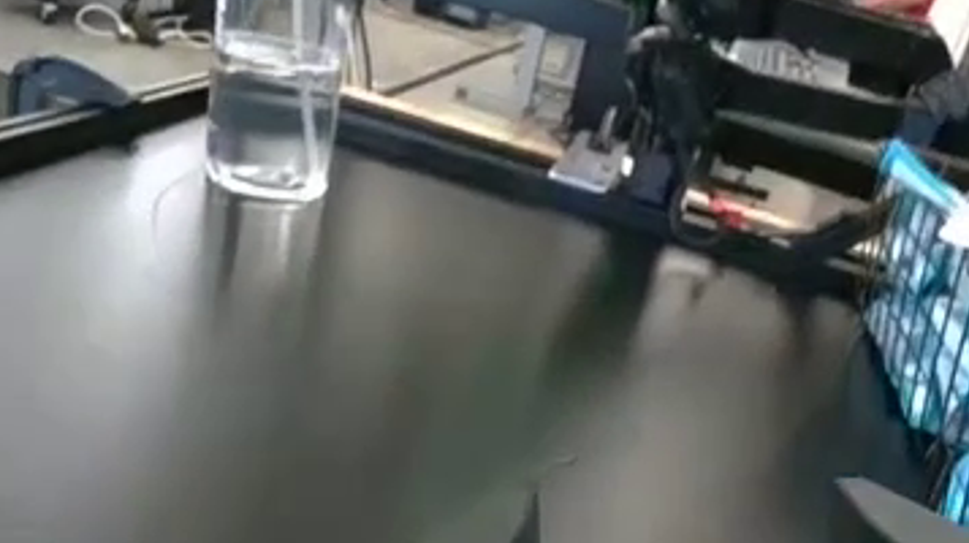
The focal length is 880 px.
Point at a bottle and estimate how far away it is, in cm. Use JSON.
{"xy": [283, 17], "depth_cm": 52.1}
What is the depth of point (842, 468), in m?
0.46
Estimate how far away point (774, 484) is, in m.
0.43
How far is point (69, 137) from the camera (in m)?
0.55
